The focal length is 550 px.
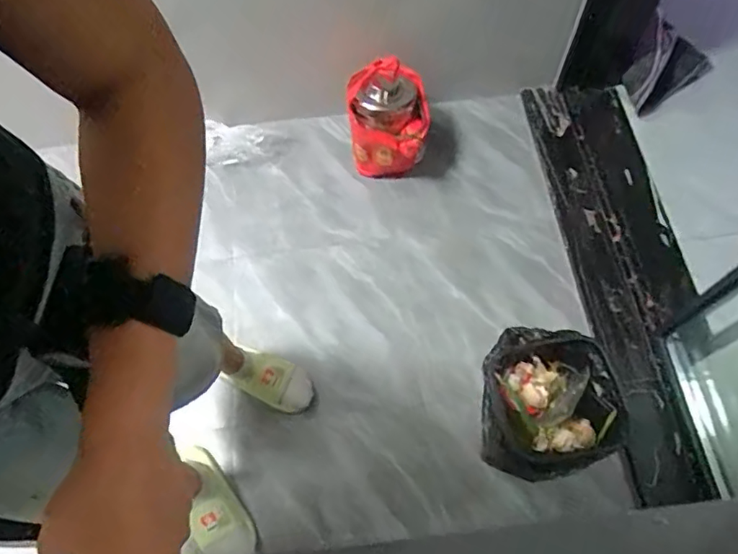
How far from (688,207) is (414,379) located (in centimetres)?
74.3

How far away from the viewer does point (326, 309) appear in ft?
3.909

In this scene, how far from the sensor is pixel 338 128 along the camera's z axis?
1.321m

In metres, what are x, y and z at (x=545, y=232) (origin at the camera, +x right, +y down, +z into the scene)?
(0.401, -0.100, 1.239)

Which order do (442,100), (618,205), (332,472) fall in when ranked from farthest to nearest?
(442,100)
(618,205)
(332,472)

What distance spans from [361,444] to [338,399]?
0.334 ft

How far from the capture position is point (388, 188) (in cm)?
129.3

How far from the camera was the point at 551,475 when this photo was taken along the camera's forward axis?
88.0 centimetres

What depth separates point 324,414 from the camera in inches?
43.56

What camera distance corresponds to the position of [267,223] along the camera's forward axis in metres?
1.257

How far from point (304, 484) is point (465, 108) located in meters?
0.929

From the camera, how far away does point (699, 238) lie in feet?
4.039

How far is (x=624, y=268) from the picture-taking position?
3.922ft

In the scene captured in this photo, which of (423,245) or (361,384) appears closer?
(361,384)

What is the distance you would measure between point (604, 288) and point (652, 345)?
150 mm

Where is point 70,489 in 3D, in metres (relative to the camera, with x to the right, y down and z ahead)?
(-0.150, 0.107, 0.276)

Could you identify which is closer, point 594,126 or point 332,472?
point 332,472

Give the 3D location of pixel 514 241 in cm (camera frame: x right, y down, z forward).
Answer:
(33.1, -8.1, 124.2)

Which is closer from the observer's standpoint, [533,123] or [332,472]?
[332,472]

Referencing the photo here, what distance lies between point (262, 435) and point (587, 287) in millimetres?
760

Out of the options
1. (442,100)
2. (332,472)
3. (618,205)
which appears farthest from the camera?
(442,100)

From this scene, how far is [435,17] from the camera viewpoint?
4.040 ft

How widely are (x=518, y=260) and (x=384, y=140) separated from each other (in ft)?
1.312
